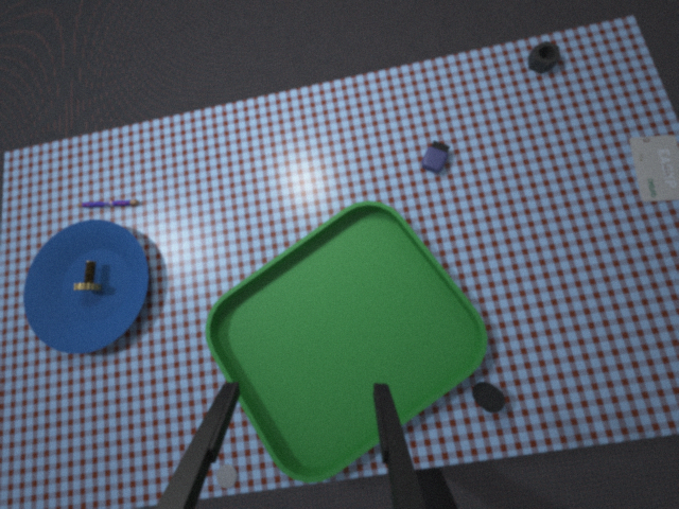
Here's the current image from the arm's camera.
1. In the left-right direction, how far is the coin at pixel x=226, y=475 from the fingers?
12.1cm to the left
2. I need to know which of the plug at pixel x=435, y=157 and the plate at pixel x=86, y=310 is closer to the gripper fingertips.
the plug
3. Is the bolt at pixel x=88, y=279 at a distance of less than 69cm from the tips of the gripper fingers?
yes
4. Do we move right or left to line up with the cap at pixel x=488, y=397?
right
5. Based on this wrist cam shot, is the tray at pixel x=343, y=338 left of where the TCP is now?
no
6. Estimate the distance between the fingertips and the spot at x=139, y=261.
around 38.4cm
7. In the direction the gripper is pointing, how far off is the cap at pixel x=488, y=397?
around 15.3cm
8. Shift needed to aim at the spot at x=231, y=477, excluding any forward motion?
11.4cm to the left; 28.8cm down
